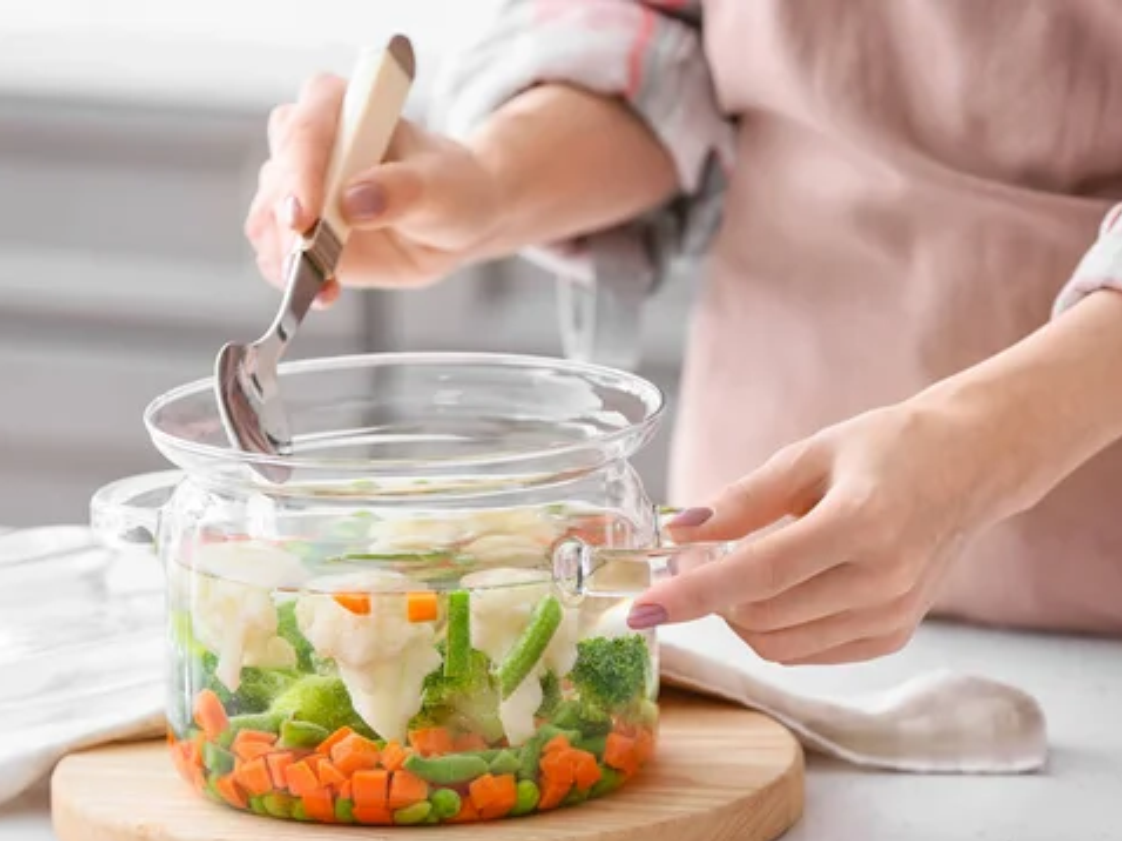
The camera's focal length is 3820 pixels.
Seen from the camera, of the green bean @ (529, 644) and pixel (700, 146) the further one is pixel (700, 146).
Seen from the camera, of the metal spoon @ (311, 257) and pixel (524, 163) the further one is pixel (524, 163).
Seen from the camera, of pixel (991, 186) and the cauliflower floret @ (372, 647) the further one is pixel (991, 186).
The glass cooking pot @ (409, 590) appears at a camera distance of 1.39 m.
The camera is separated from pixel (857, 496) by 1.40 m.
